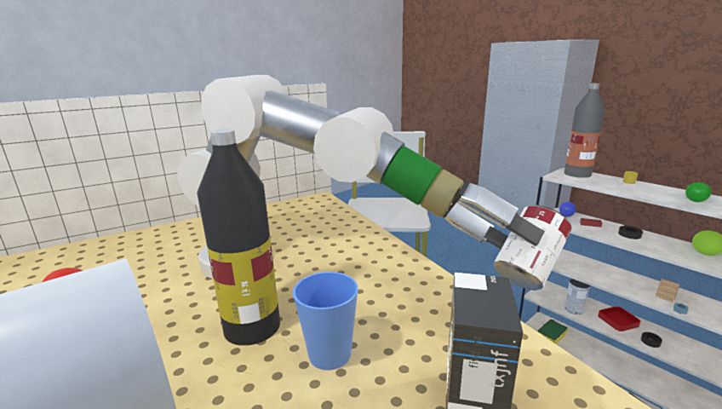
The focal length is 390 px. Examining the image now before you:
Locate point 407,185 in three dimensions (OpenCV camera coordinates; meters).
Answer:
(0.071, -0.029, 0.589)

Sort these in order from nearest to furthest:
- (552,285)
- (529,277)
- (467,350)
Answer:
(467,350) → (529,277) → (552,285)

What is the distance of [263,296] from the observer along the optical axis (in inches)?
22.05

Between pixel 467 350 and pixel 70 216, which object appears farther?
pixel 70 216

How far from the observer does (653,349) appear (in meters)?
1.257

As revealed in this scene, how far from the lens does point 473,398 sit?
39.9 centimetres

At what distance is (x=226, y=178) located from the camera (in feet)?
1.616

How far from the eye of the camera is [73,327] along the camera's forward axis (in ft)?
0.591

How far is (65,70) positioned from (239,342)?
7.778ft

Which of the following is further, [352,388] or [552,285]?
[552,285]

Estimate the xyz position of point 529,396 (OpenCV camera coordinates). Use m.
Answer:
(0.209, 0.238, 0.479)

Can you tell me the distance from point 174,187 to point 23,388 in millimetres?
893

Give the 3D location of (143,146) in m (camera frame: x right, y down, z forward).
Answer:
(-0.519, -0.139, 0.920)

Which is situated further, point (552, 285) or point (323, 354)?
point (552, 285)

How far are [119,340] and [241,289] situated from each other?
1.185ft

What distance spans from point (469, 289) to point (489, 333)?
0.210ft

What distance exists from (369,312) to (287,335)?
0.137 m

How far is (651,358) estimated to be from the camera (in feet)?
5.500

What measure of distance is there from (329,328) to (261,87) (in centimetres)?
39.6

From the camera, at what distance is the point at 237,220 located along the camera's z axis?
503mm

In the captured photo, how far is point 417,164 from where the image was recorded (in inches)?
23.12

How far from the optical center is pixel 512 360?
1.220 ft

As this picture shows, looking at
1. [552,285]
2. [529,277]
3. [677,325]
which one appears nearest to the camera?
[529,277]
